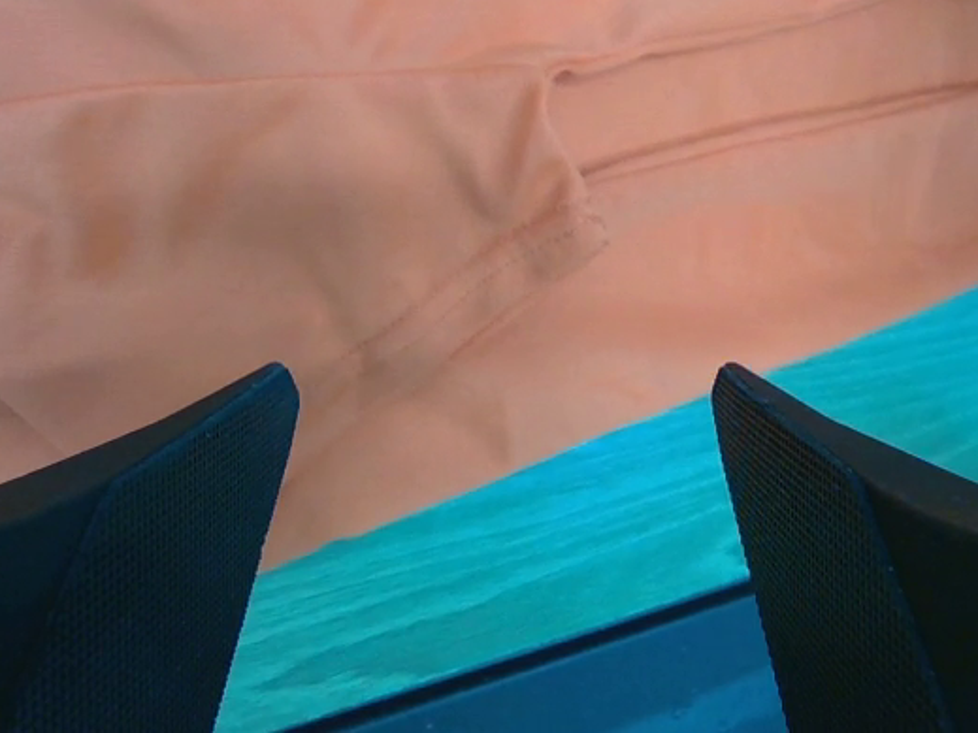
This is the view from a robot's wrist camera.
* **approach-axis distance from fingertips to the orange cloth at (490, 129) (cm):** 10.5
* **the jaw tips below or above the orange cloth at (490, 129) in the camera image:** below
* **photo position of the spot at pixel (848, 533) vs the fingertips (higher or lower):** lower
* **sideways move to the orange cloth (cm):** left by 0.6
